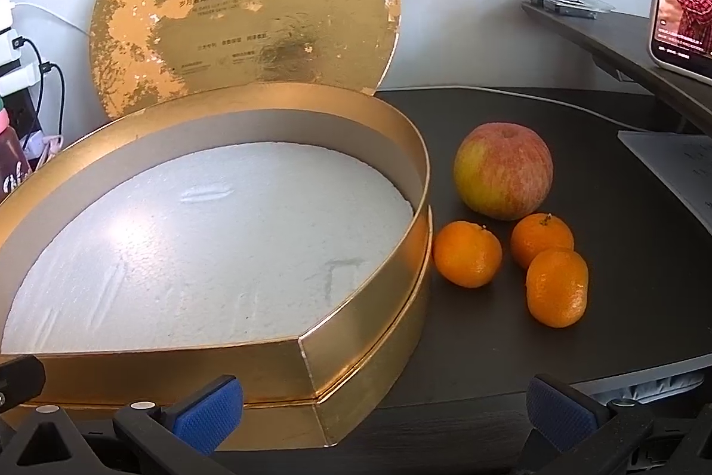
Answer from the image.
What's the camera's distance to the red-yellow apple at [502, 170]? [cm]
Around 30.6 centimetres

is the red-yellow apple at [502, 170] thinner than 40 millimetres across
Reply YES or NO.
NO

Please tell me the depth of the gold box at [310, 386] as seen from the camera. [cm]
Around 18.1 centimetres

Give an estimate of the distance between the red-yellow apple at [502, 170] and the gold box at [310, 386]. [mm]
Around 209 millimetres

